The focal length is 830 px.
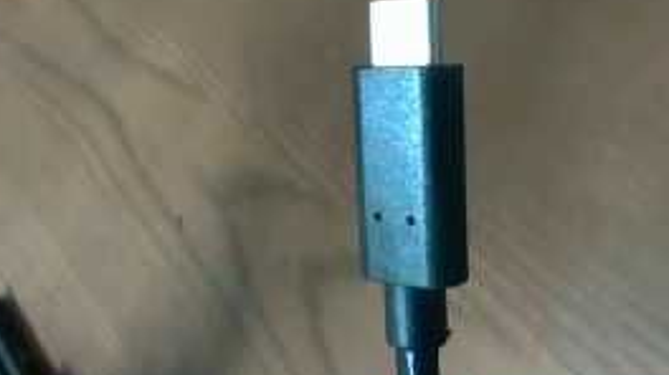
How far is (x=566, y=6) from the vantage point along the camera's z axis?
37.0 cm

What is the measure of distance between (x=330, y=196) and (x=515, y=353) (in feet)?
0.46

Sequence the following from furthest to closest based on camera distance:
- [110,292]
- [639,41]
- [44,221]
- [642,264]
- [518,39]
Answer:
1. [44,221]
2. [110,292]
3. [518,39]
4. [639,41]
5. [642,264]

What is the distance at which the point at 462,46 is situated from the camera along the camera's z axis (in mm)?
404

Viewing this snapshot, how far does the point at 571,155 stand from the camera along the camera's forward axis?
0.35 m

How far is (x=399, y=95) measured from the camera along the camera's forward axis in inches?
3.58

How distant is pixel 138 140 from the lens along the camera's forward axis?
22.55 inches

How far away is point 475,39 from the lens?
39.9 centimetres

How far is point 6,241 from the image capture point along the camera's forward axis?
0.64 metres

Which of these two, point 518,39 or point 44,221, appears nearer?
point 518,39

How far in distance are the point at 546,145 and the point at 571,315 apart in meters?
0.08

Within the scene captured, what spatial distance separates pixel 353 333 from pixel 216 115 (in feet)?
0.62

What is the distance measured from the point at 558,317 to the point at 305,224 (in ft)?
0.52

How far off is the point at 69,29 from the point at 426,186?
65.6 centimetres

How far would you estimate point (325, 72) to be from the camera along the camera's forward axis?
0.47m

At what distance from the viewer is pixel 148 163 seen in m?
0.56

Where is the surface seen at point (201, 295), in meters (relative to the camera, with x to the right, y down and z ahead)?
(-0.074, 0.061, 0.478)

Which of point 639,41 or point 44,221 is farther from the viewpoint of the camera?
point 44,221

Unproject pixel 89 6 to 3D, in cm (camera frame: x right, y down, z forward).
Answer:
(-19.7, -14.8, 68.1)

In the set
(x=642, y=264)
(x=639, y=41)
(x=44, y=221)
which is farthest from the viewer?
(x=44, y=221)

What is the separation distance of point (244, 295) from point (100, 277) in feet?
0.46

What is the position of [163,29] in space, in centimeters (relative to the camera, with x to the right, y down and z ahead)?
(-12.0, -11.3, 59.6)
